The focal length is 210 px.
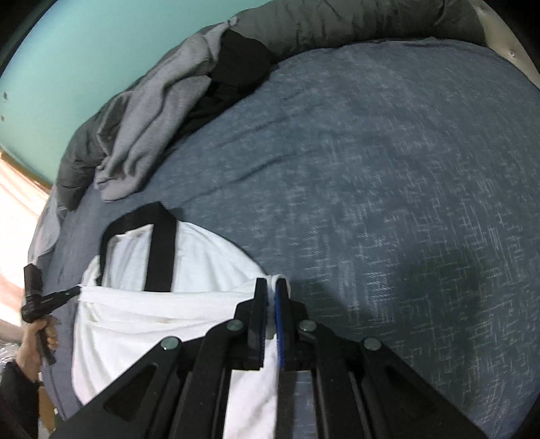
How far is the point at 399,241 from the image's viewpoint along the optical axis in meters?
0.135

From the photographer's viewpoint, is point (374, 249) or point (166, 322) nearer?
point (374, 249)

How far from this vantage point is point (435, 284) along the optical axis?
109mm

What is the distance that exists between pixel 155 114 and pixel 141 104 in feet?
0.252

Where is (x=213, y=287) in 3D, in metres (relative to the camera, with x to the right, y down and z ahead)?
(-0.052, 0.053, 0.181)

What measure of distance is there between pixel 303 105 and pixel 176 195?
0.227 meters

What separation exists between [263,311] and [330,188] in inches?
5.08

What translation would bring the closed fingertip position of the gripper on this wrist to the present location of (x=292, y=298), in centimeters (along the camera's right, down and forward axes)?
(1.6, 1.6, 2.3)

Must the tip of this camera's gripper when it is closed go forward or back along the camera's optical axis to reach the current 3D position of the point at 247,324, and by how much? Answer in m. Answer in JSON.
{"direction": "back", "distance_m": 0.042}

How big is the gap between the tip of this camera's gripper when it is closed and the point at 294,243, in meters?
0.053

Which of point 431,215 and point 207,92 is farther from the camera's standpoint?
point 207,92

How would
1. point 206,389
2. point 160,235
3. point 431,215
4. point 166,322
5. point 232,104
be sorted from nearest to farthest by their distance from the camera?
point 206,389 → point 431,215 → point 166,322 → point 160,235 → point 232,104

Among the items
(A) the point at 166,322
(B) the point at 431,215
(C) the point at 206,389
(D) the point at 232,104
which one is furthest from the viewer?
(D) the point at 232,104

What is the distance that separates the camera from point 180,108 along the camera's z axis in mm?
337

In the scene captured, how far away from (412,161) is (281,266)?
15.8cm

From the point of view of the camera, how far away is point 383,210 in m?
0.150

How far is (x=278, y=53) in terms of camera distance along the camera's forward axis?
34.9 cm

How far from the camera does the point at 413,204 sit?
14.0 centimetres

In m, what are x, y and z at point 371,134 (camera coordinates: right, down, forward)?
(0.111, -0.104, 0.187)

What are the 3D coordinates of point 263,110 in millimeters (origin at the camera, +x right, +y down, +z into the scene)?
(-9, -191, 290)

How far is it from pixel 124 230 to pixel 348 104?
1.246 ft

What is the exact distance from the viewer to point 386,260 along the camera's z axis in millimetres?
134

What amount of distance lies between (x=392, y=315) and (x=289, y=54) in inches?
20.64

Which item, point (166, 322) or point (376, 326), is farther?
point (166, 322)

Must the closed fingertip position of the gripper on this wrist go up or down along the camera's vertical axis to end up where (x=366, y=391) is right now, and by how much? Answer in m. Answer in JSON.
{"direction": "down", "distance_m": 0.019}

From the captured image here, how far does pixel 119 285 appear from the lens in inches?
9.77

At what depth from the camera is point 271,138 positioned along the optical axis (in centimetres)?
24.7
